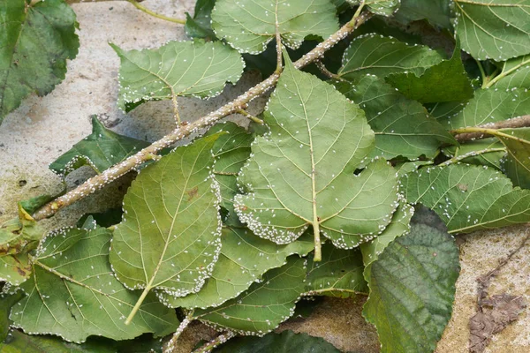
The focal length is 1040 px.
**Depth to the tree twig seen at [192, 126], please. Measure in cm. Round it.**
~62 cm

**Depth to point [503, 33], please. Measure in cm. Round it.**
~68 cm

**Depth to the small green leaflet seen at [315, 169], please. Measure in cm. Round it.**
~59 cm

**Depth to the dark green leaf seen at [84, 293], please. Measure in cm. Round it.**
~59 cm

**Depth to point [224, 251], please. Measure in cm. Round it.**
~60 cm

